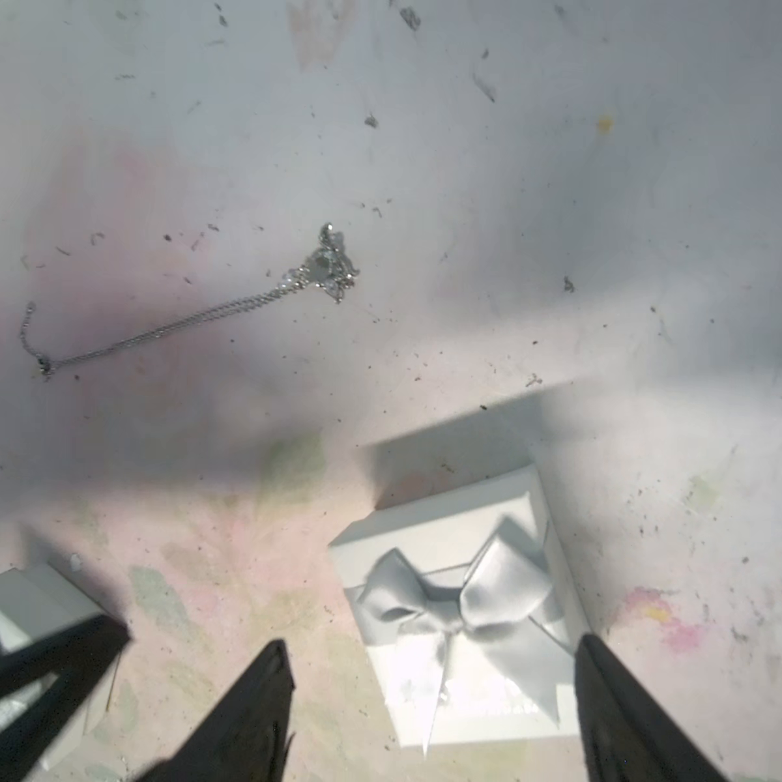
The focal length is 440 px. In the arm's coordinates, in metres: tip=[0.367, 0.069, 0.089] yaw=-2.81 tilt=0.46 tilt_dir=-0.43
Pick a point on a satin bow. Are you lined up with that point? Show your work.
Satin bow: at (483, 612)
Where the gripper would land: (467, 569)
Offset right in the picture ≈ 0.005 m
Offset up in the picture ≈ -0.011 m
Picture right, in the arm's axes = (cos(yaw), sin(yaw)) = (cos(-2.81), sin(-2.81)) = (-0.946, -0.326)
Picture up, in the arm's axes = (-sin(yaw), cos(yaw)) = (0.326, -0.946)
Move = offset right × picture right + offset up × picture up = 0.005 × (-0.946, -0.326) + (-0.011) × (0.326, -0.946) = (-0.008, 0.009) m
New position = tip + move = (0.367, 0.069) + (-0.008, 0.009) = (0.359, 0.078) m
Distance to move = √((-0.008)² + 0.009²) = 0.012 m
Lined up (within 0.02 m)? 0.012 < 0.02, so yes
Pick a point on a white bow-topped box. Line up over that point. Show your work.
White bow-topped box: at (453, 568)
Where the gripper would land: (467, 569)
Offset right in the picture ≈ -0.006 m
Offset up in the picture ≈ -0.002 m
Picture right, in the arm's axes = (cos(yaw), sin(yaw)) = (cos(-2.81), sin(-2.81)) = (-0.946, -0.326)
Picture up, in the arm's axes = (-sin(yaw), cos(yaw)) = (0.326, -0.946)
Move = offset right × picture right + offset up × picture up = -0.006 × (-0.946, -0.326) + (-0.002) × (0.326, -0.946) = (0.005, 0.004) m
New position = tip + move = (0.367, 0.069) + (0.005, 0.004) = (0.372, 0.073) m
Distance to move = √(0.005² + 0.004²) = 0.006 m
Lined up before the move (within 0.02 m)? 0.006 < 0.02, so yes
